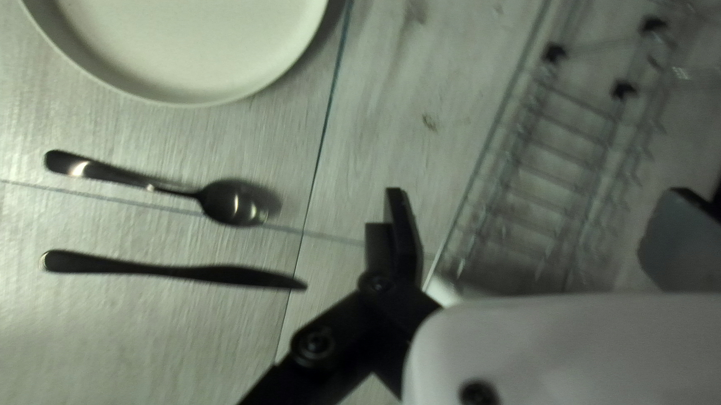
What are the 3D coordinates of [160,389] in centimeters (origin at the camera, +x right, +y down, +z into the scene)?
(-20.1, 18.8, 41.9)

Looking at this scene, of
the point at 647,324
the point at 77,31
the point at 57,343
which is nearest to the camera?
the point at 647,324

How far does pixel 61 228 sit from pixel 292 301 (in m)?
0.22

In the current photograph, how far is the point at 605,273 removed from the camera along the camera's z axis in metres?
0.50

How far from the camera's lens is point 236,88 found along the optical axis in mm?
376

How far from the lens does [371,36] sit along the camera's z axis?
0.39 m

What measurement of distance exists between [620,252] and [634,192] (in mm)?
70

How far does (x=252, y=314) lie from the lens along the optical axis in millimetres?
422

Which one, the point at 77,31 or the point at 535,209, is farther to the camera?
the point at 535,209

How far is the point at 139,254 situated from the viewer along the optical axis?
15.28 inches

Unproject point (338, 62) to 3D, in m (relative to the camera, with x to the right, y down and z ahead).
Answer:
(-0.020, -0.129, 0.387)

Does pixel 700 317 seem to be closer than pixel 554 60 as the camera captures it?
Yes

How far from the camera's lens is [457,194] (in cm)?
44.0

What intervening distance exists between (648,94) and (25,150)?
0.61m

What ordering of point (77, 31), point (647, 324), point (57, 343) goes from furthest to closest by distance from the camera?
point (57, 343)
point (77, 31)
point (647, 324)

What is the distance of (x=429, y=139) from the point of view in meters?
0.42

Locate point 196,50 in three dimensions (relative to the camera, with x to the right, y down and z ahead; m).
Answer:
(-0.143, -0.133, 0.364)

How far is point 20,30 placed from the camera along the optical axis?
335 millimetres

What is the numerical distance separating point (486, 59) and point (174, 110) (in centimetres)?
30.0

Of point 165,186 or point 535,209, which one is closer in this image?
point 165,186

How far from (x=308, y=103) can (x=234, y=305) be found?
211mm

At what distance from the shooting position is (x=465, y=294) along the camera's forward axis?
15.88 inches

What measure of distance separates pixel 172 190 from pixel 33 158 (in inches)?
4.55
